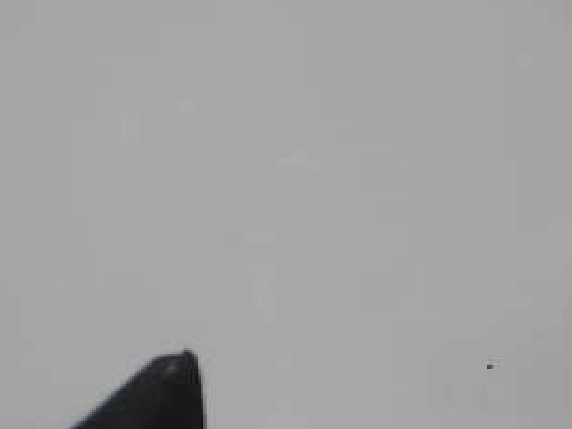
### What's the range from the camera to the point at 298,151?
48.9 centimetres

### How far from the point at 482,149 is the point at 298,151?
9.7 centimetres

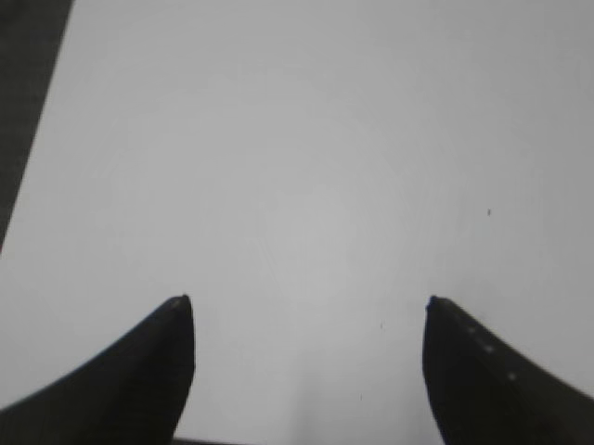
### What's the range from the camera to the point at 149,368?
9.1 centimetres

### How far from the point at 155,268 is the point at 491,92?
28.9 centimetres

